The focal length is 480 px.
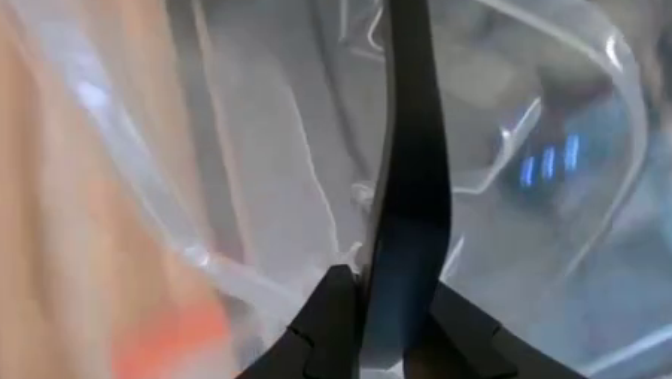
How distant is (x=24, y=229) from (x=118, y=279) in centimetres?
8.0

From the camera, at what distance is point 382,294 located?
7.6 centimetres

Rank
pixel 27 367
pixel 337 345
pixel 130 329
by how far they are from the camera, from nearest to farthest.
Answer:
pixel 337 345 < pixel 27 367 < pixel 130 329

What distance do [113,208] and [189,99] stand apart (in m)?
0.149

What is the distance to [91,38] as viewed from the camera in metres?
0.471

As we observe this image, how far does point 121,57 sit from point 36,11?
0.081m

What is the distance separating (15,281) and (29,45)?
0.707 feet

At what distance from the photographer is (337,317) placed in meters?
0.076

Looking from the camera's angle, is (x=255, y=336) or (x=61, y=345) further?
(x=255, y=336)

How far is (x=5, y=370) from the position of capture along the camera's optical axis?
1.039ft

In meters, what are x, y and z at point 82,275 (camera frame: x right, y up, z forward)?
(-0.203, -0.069, 0.378)

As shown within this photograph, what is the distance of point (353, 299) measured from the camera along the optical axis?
85 millimetres

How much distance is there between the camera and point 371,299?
0.077 meters

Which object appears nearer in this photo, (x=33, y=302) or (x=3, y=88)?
(x=33, y=302)

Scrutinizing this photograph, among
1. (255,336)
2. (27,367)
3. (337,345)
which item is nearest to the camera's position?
(337,345)

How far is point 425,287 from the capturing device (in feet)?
0.247

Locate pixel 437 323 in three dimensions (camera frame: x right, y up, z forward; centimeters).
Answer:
(1.6, -2.1, 7.6)

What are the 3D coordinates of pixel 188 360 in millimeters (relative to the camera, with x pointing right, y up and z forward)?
(-127, -147, 406)

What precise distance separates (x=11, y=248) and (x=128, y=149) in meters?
0.138

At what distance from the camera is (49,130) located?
0.410m

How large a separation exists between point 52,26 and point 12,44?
0.143 feet

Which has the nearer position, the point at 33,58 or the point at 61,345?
the point at 61,345

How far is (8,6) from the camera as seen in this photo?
0.427m
